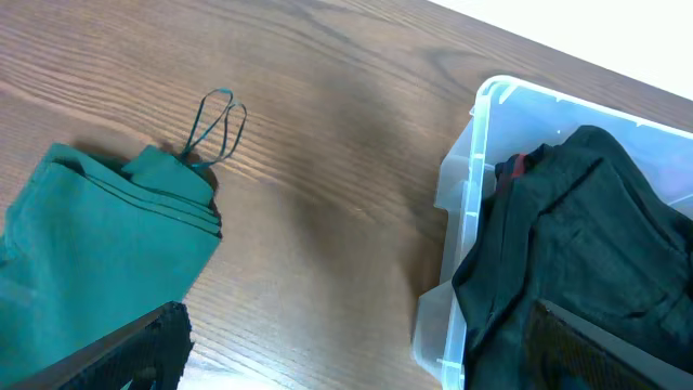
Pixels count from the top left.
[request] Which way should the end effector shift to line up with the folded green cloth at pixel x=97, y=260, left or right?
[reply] left
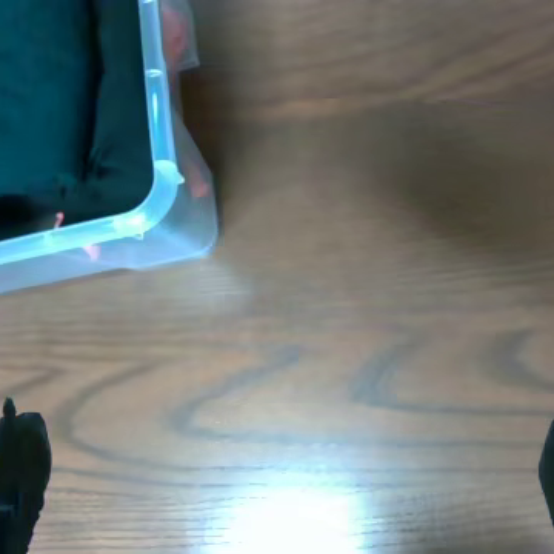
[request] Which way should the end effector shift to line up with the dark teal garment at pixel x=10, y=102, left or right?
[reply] left
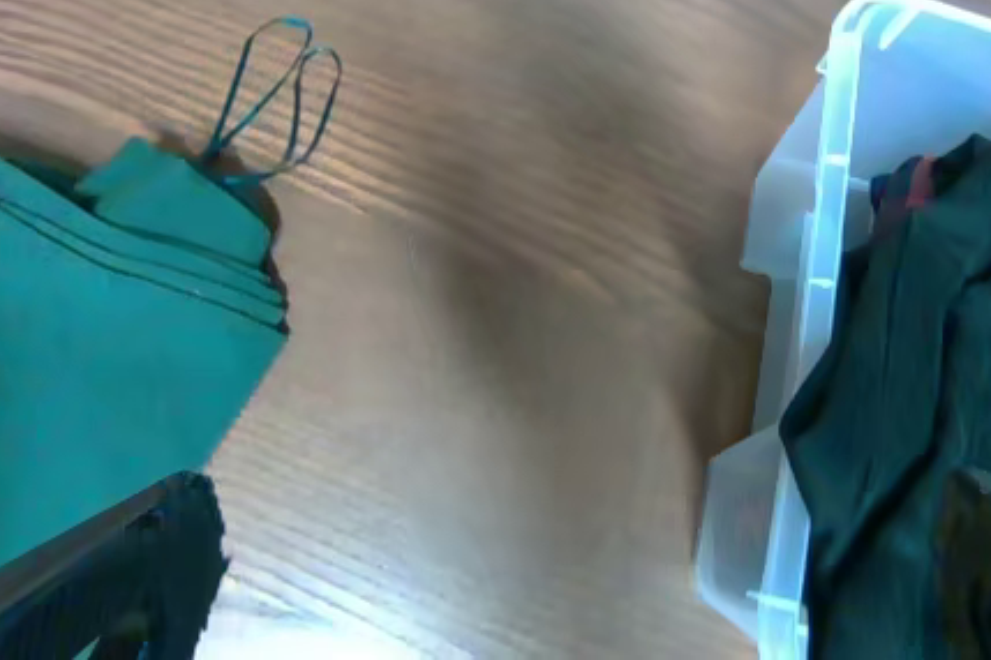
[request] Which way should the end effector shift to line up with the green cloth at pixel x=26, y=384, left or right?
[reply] left
